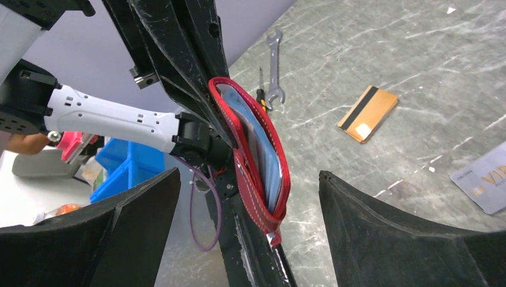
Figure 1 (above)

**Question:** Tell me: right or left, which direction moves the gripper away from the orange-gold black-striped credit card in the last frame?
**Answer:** left

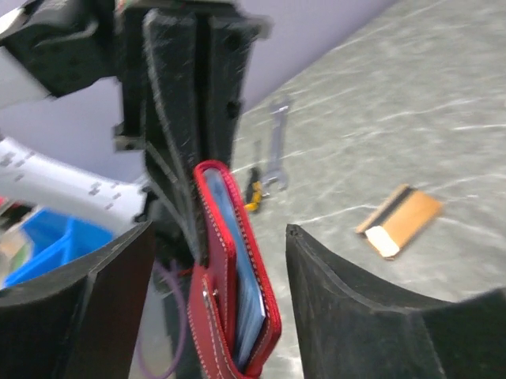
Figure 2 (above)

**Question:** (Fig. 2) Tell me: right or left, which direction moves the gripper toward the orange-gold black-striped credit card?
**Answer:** right

